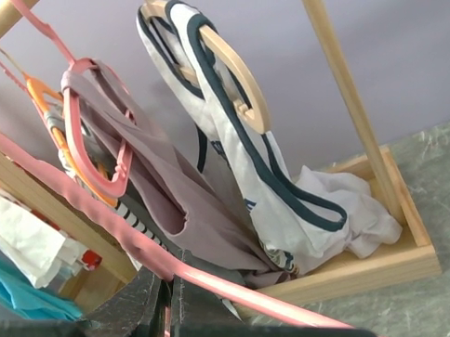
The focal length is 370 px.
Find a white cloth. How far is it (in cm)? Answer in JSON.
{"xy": [306, 222], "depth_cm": 44.9}
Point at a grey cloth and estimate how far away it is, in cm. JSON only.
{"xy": [184, 208], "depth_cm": 44.5}
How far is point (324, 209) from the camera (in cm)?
44.3
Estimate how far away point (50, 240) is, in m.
0.577
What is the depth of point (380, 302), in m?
0.523
